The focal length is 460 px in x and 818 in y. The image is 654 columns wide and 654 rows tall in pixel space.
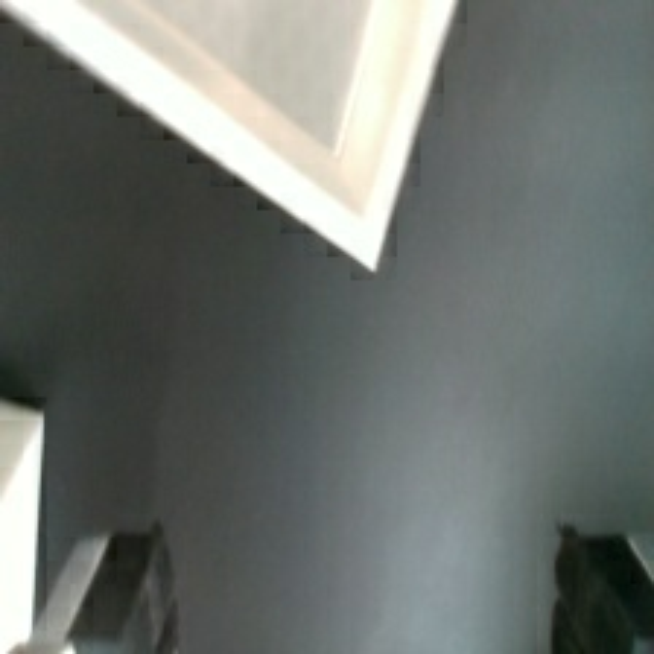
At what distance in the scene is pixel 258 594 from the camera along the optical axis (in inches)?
6.42

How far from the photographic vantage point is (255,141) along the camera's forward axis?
0.287 ft

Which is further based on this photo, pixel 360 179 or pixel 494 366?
pixel 494 366

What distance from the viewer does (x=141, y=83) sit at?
8.2 centimetres

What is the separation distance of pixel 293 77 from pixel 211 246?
0.119 feet

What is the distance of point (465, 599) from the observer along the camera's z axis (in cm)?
17.7

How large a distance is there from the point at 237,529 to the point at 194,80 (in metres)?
0.092

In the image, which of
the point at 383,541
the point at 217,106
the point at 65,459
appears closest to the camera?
the point at 217,106

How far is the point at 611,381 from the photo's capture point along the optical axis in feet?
0.541

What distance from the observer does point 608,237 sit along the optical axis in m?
0.152

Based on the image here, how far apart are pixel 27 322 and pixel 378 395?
105mm

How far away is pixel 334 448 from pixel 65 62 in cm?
9.9

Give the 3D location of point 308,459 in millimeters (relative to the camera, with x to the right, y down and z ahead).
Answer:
(-8, 26, 155)

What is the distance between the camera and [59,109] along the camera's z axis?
121 mm

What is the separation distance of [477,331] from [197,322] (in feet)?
0.295

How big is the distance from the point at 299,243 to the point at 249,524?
5.8cm

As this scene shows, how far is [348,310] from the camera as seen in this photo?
14.5 cm

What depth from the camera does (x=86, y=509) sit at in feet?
0.481

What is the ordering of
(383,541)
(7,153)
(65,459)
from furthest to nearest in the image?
(383,541), (65,459), (7,153)

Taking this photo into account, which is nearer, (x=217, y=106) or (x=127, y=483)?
(x=217, y=106)

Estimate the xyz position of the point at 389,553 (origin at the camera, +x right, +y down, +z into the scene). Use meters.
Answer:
(0.021, 0.047, 0.168)

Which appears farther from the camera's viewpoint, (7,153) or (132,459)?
(132,459)

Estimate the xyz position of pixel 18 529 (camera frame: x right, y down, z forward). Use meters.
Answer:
(-0.089, 0.033, 0.132)
